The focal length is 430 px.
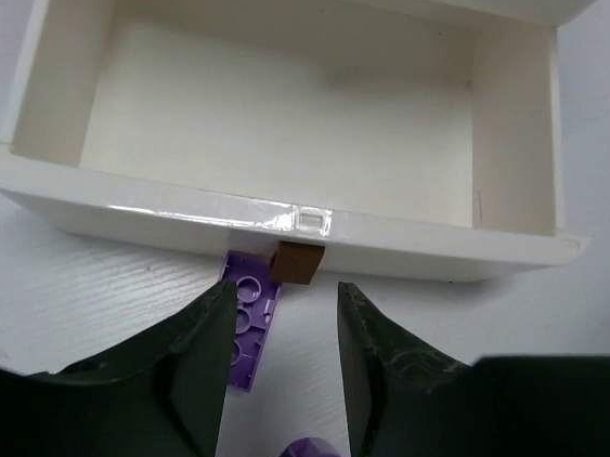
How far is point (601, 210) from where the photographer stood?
0.968ft

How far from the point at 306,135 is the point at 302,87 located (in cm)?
3.2

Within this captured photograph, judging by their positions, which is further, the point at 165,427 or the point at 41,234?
the point at 41,234

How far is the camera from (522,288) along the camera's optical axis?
0.269 meters

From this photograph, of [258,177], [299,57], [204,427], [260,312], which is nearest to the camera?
[204,427]

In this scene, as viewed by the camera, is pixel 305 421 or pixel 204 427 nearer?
pixel 204 427

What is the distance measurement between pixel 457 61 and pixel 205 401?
27.5cm

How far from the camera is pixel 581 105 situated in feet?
1.024

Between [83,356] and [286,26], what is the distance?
8.89 inches

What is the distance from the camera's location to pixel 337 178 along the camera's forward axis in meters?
0.259

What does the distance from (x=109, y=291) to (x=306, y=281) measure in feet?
0.339

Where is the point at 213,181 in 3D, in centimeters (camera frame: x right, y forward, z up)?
(-5.2, 24.3, 2.7)

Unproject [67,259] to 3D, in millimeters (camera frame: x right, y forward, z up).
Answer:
(-124, 218, -16)

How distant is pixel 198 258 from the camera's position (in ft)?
0.763

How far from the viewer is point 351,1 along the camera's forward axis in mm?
284

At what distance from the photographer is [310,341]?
235mm

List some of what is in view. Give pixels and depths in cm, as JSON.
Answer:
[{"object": "bottom drawer", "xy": [287, 142], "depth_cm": 25.7}, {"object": "table", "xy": [81, 294], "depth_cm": 21.6}]

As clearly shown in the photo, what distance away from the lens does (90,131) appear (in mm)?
235
